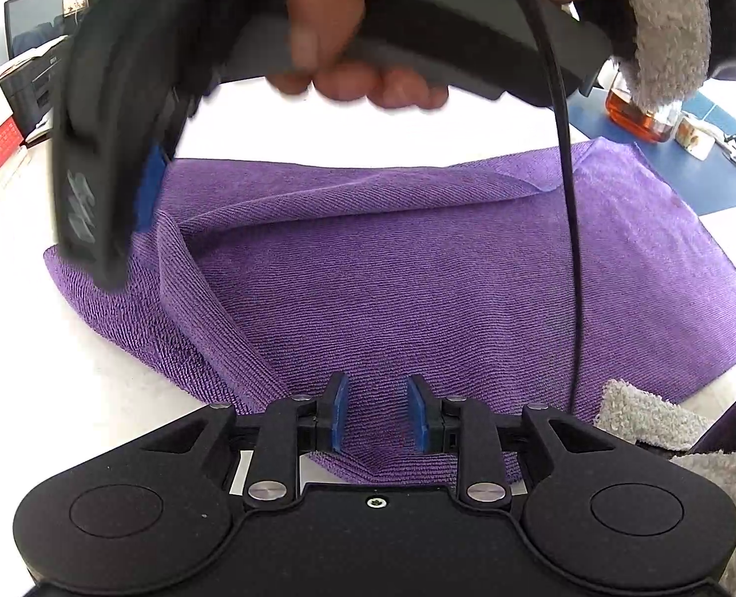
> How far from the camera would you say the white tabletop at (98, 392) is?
about 13.6 centimeters
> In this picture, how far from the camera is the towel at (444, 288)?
about 18.7 centimeters
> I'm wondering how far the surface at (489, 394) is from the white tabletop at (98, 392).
about 18.0 centimeters
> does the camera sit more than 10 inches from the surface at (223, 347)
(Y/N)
N
